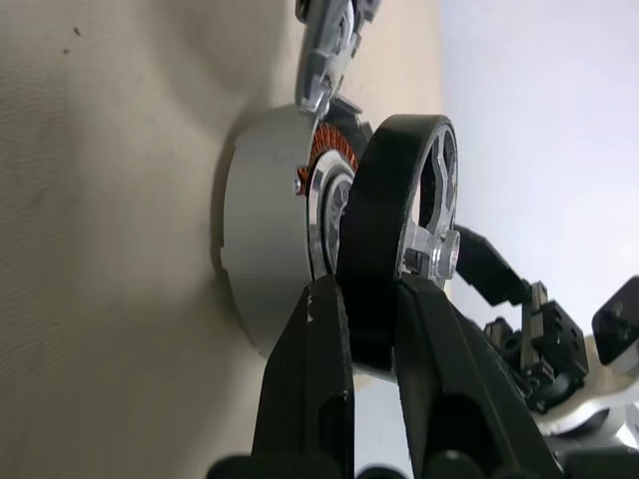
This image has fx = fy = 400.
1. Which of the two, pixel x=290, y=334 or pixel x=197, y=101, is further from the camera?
Pixel x=197, y=101.
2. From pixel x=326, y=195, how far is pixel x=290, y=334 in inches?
Approximately 2.1 inches.
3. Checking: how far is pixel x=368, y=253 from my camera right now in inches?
Approximately 3.7 inches.
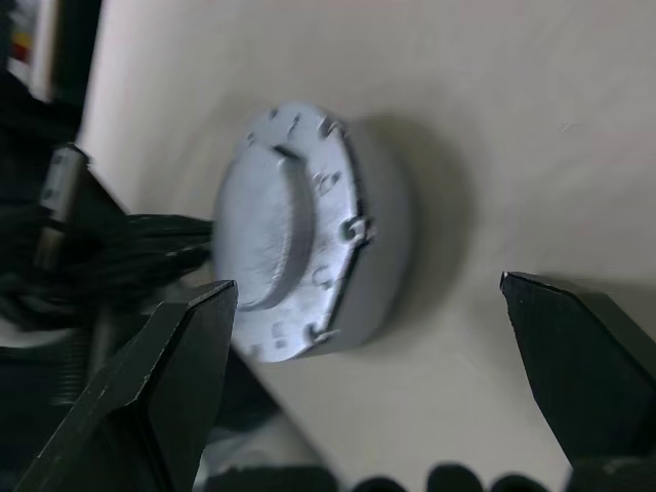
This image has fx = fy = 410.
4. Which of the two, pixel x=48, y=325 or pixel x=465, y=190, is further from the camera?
Pixel x=48, y=325.
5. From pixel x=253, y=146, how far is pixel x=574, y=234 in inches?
Approximately 4.0 inches.
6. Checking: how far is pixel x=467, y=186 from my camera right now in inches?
Approximately 4.8 inches.
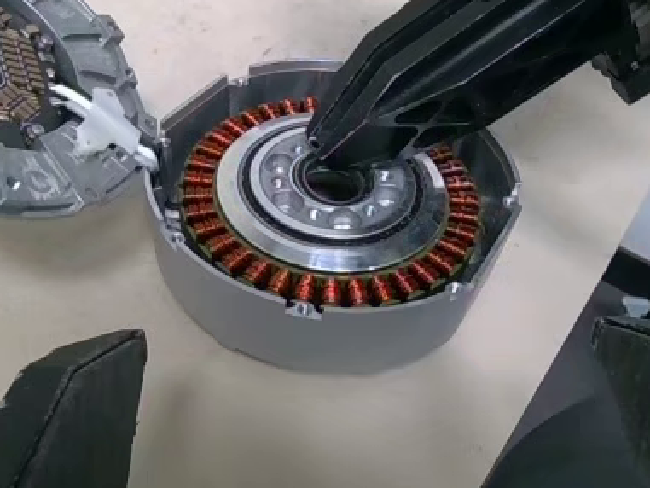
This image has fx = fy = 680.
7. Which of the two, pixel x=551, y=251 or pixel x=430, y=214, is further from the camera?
Pixel x=551, y=251.
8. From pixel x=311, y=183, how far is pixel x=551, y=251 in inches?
Approximately 3.1 inches.
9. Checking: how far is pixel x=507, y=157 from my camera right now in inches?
Approximately 6.9 inches.
